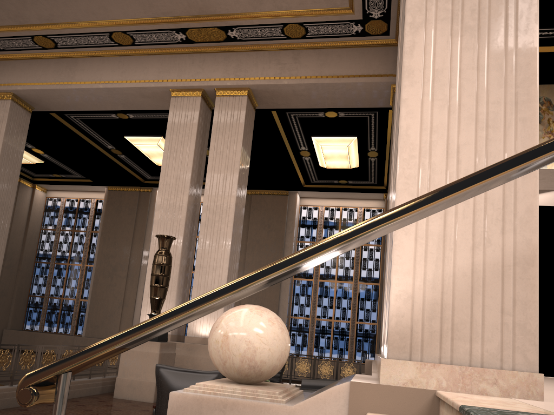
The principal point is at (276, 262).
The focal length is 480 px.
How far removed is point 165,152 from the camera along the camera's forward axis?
10.2 metres

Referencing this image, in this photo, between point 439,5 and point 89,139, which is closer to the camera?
point 439,5

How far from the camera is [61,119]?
12.8 m

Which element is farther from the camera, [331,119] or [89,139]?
[89,139]

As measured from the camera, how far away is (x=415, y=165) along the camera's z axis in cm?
253

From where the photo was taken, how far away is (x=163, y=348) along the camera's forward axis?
7858 mm

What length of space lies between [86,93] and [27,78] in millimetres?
1471

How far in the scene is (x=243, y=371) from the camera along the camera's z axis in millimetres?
2716

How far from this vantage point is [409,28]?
2.68m

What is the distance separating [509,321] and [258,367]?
1334 mm

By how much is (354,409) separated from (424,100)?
1.68 metres

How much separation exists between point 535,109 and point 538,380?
137 cm

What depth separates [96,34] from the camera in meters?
10.2

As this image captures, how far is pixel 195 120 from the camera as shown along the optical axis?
33.4 feet

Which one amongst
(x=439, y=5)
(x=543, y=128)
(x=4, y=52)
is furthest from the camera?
(x=4, y=52)

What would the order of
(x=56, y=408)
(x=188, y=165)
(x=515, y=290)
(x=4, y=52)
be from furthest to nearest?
(x=4, y=52) > (x=188, y=165) > (x=515, y=290) > (x=56, y=408)

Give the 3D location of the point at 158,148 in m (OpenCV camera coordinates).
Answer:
(-3.42, -3.27, 13.75)

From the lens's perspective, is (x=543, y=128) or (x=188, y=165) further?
(x=188, y=165)

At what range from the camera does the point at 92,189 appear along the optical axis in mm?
18695

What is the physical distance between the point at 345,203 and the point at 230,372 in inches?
572

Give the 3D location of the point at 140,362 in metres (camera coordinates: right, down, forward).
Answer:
(-2.21, 1.63, 7.75)

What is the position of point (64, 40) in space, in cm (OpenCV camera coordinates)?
(-468, -488, 1050)

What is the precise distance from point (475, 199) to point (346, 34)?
26.6 ft
